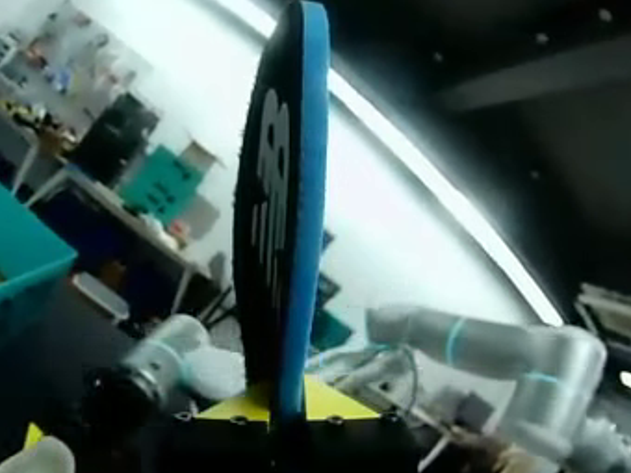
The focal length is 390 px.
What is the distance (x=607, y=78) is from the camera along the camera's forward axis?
1.60 meters

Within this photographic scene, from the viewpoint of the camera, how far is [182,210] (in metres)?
3.00

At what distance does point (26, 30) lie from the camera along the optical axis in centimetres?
241.3

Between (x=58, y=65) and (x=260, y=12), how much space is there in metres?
1.78

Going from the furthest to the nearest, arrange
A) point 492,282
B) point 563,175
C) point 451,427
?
1. point 492,282
2. point 451,427
3. point 563,175

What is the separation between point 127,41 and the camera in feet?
9.06

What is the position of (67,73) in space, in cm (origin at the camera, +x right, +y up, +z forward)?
(-206.2, 137.4, 260.5)

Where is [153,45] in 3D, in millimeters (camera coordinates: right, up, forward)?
(-1360, 1626, 2841)

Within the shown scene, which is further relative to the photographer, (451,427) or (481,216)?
(451,427)

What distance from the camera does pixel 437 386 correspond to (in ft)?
12.49

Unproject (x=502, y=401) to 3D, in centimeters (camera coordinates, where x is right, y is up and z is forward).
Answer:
(233.1, -203.8, 416.5)

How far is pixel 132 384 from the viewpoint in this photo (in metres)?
0.46

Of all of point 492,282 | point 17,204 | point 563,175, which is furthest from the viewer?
point 492,282

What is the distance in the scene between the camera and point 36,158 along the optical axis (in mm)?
2630

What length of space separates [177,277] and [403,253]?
2.04m

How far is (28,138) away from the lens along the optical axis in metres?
2.01

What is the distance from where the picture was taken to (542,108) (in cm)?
268.3

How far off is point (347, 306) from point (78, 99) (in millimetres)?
2940

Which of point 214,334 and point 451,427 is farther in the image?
point 451,427

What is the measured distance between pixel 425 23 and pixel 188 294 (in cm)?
278.3

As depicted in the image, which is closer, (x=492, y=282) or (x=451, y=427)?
(x=451, y=427)

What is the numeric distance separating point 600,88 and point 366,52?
6.471 feet

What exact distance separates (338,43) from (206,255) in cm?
210.2
